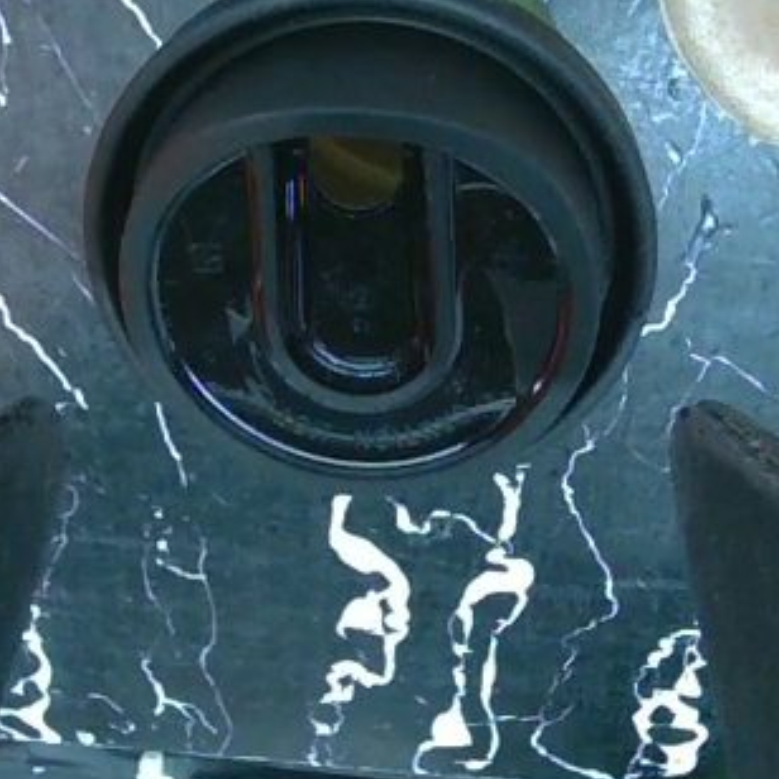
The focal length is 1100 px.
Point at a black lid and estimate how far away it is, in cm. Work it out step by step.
Pixel: (373, 203)
Opposite edges: (87, 220), (651, 220)
Size in pixels = 651 - 87 = 564 px
True size ≈ 8.5 cm
Depth = focal length × true size / size in pixels = 1100 × 8.5 / 564 = 16.6 cm
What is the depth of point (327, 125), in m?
0.142
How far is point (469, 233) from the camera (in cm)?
15.4
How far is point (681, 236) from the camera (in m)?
0.285
